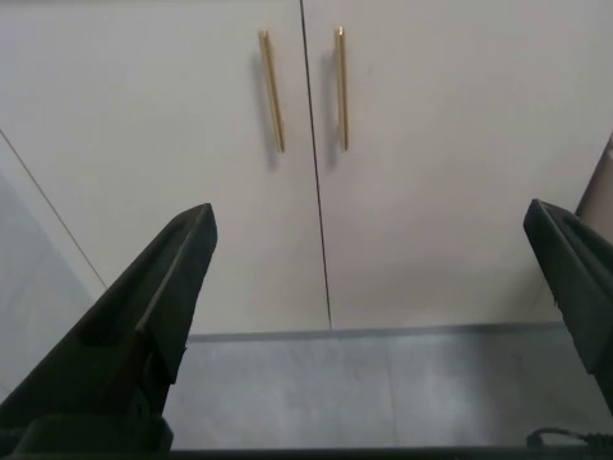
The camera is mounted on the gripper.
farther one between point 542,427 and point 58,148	point 542,427
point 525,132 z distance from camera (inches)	20.7
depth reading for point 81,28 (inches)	17.8
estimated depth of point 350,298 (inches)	30.4
